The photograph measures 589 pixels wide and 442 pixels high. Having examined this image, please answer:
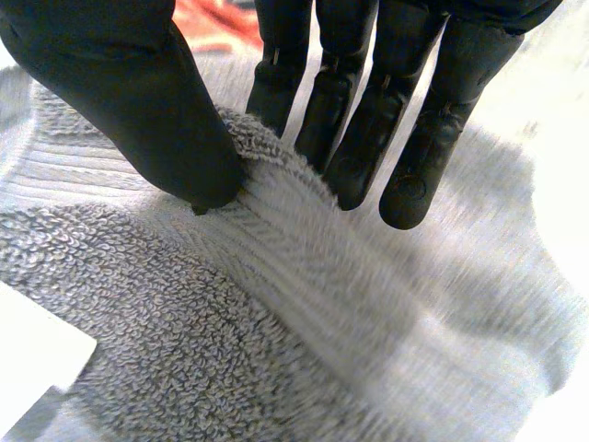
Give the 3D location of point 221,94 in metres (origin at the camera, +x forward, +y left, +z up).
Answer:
(0.388, 0.075, 0.133)

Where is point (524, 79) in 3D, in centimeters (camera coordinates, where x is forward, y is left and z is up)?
(55.0, -35.7, 21.2)

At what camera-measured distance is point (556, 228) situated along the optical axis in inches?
16.47

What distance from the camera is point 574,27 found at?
0.502m

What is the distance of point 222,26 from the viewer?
0.442 m

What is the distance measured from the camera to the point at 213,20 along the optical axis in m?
0.447

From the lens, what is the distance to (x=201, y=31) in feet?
1.417

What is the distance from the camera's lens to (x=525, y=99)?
556mm

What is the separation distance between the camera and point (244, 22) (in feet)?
1.554

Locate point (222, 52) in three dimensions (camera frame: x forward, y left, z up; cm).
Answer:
(41.8, 8.0, 19.2)

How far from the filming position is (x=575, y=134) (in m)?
0.532

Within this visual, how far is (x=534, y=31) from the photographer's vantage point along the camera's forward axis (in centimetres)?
52.8
